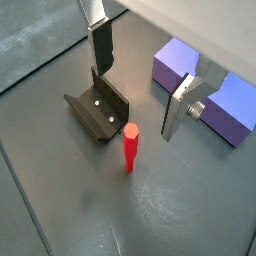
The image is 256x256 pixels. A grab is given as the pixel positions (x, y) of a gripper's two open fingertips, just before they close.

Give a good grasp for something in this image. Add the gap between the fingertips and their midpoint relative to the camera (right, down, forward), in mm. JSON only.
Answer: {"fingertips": [[117, 143], [144, 146]], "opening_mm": 44, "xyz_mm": [9, 21, 252]}

